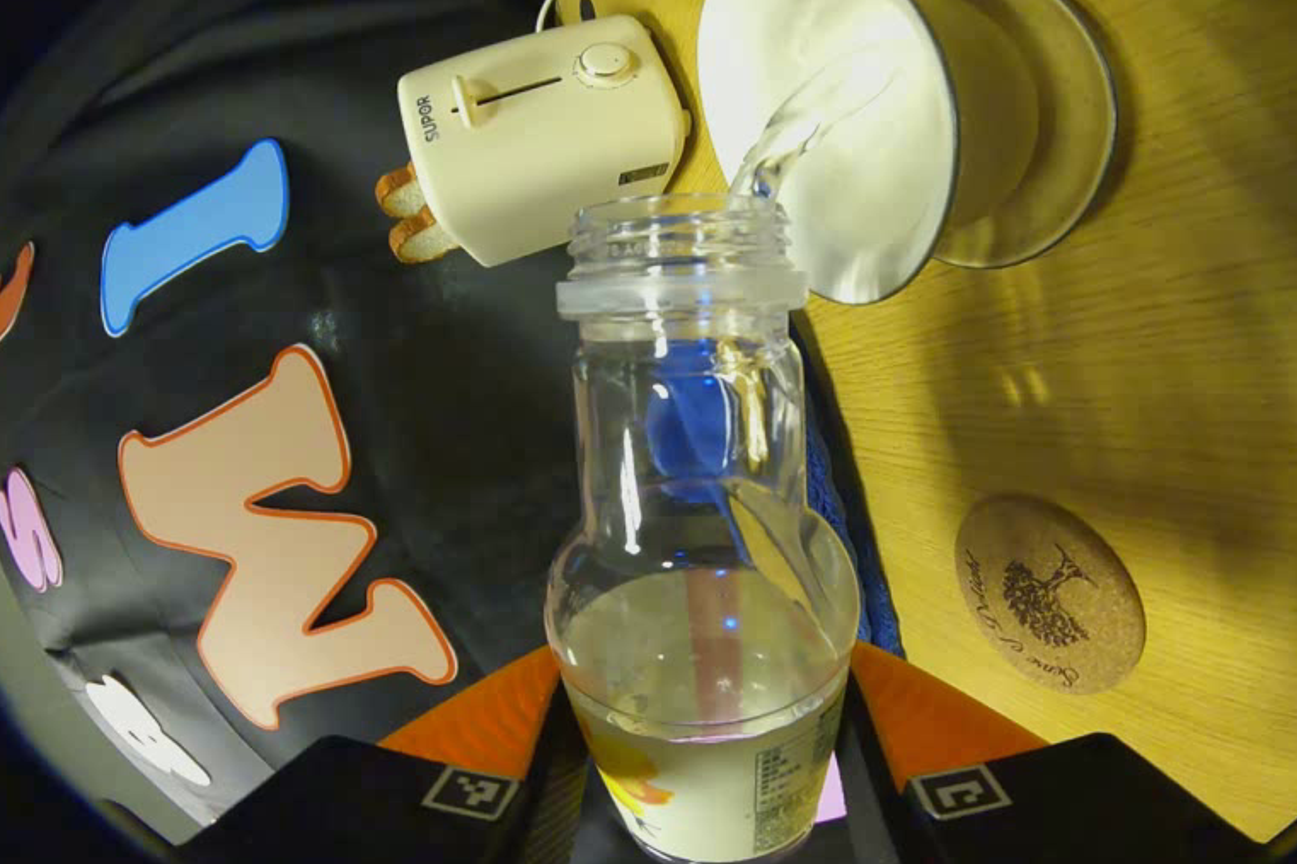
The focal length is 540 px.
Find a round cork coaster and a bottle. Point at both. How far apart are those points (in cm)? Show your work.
Round cork coaster: pixel (1045, 583), depth ≈ 17.1 cm
Bottle: pixel (704, 583), depth ≈ 8.8 cm
Gap in the image plane ≈ 13.2 cm
Depth gap = 17.1 − 8.8 = 8.3 cm
Distance = √(gap in the image plane² + depth gap²) = √(13.2² + 8.3²) = 15.6 cm
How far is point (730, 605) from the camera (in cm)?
8.8
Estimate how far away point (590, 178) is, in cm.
29.2
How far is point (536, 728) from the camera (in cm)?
9.1
